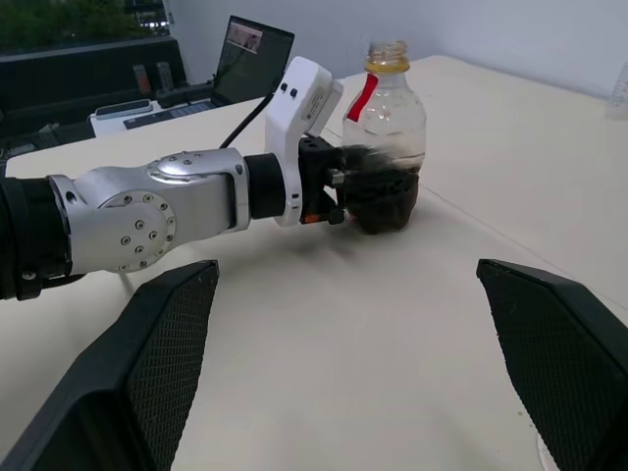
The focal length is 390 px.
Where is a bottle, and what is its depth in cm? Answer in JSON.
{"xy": [385, 122], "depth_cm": 30.5}
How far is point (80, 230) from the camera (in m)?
0.220
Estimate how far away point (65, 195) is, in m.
0.220
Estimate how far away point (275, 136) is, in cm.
28.7
